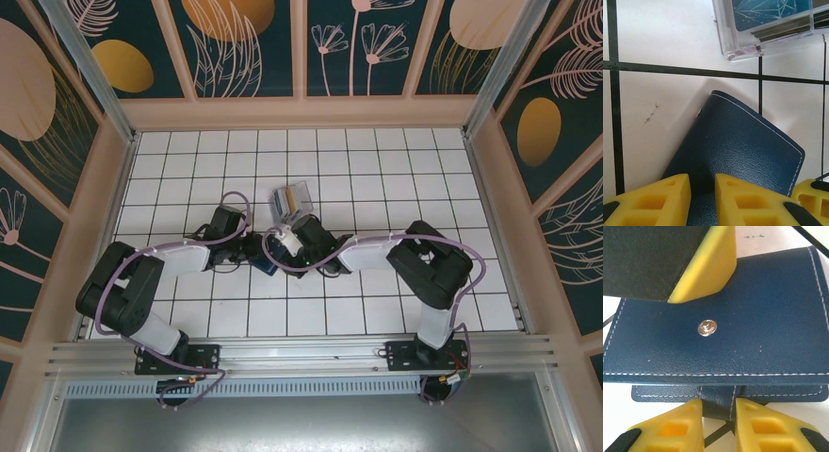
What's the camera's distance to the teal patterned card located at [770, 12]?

3.9 inches

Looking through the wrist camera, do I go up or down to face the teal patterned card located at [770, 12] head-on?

Up

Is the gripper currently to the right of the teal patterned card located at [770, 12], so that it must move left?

No

